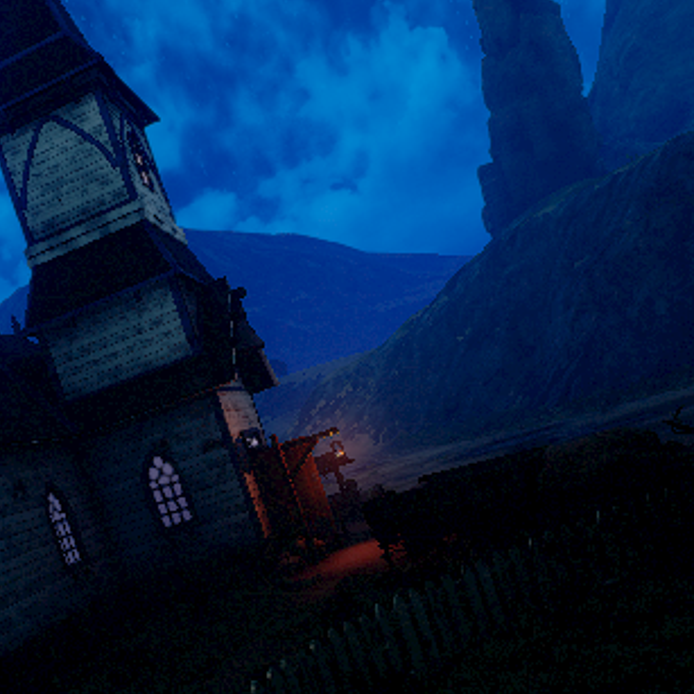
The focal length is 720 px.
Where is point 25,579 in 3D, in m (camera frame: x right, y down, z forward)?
(-6.62, 4.79, 13.64)

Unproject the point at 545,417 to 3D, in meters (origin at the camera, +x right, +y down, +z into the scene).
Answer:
(10.21, 4.03, 39.43)

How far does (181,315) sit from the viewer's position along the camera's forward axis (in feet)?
59.1

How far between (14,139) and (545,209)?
161ft

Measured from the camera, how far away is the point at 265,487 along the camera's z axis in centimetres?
1881

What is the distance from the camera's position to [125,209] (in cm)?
1866

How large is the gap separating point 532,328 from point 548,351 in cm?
409

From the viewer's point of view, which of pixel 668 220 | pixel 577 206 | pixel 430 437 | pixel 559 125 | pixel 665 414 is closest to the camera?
pixel 665 414

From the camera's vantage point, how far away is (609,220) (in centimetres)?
5174

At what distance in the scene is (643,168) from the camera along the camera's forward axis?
51.2 metres

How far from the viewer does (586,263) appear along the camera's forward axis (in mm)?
49210

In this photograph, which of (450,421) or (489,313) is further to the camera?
(489,313)

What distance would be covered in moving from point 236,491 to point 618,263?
34.0 meters

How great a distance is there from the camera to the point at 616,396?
3734 cm

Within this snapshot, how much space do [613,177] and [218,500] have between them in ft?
152

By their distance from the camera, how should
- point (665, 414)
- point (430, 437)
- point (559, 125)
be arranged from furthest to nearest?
point (559, 125), point (430, 437), point (665, 414)

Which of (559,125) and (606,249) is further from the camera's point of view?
(559,125)

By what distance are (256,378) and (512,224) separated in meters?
51.3

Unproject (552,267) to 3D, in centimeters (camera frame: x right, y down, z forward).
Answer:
(1414, -493, 5523)

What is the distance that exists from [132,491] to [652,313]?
31.1 meters

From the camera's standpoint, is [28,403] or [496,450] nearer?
[28,403]

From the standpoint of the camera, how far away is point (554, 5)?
77339 millimetres

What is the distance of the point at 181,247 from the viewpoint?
21.1 m
